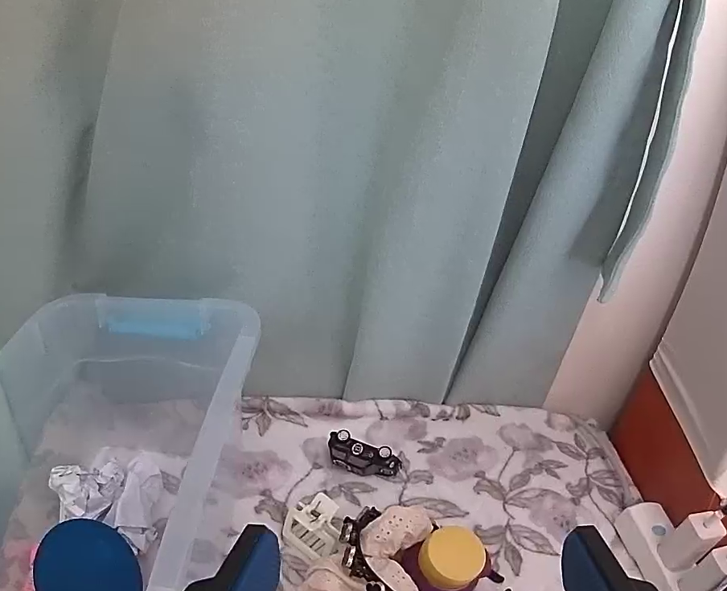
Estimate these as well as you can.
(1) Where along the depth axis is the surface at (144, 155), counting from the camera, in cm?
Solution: 34.6
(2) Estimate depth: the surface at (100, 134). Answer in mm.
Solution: 338
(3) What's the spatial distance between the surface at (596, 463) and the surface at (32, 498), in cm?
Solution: 57.8
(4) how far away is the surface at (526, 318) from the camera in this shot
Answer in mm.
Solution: 459
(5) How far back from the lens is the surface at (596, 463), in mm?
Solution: 470
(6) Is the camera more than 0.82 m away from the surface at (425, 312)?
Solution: no
